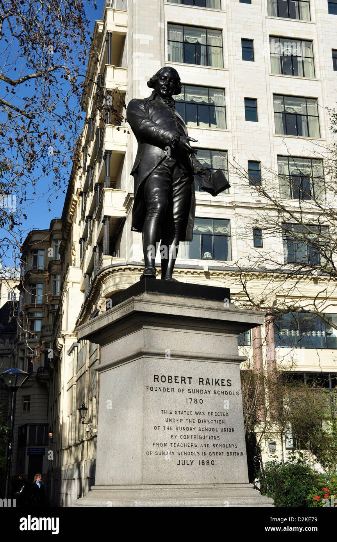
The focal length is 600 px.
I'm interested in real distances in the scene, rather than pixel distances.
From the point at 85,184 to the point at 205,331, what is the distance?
158ft

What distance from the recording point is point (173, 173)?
28.0 feet

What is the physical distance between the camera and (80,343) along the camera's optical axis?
47000 millimetres

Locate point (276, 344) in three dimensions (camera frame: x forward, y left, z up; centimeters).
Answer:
(3575, -638, -434)

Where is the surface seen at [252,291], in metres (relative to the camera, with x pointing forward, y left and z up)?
(35.25, -4.88, -1.20)

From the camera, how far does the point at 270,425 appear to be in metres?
30.7

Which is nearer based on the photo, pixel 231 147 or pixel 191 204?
pixel 191 204

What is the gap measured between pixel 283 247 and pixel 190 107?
10335mm

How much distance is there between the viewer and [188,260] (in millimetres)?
34125

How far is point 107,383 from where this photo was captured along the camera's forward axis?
26.2 ft

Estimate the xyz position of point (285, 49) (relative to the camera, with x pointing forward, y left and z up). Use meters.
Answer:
(40.78, -7.89, 14.99)

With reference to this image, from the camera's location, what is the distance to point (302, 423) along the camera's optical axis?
29.8 meters

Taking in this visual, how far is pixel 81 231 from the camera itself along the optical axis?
56844mm

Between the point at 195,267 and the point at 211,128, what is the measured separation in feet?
31.5

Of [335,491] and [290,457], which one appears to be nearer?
[335,491]

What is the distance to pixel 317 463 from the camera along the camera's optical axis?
31.7 meters

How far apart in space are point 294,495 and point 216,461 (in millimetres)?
10083

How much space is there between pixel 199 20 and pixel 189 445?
120ft

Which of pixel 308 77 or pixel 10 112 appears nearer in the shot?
pixel 10 112

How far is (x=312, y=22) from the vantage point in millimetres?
41031

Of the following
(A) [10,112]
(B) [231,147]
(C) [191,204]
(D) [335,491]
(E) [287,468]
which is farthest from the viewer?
(B) [231,147]

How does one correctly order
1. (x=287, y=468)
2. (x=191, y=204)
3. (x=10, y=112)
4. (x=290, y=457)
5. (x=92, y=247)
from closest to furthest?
(x=191, y=204), (x=10, y=112), (x=287, y=468), (x=290, y=457), (x=92, y=247)
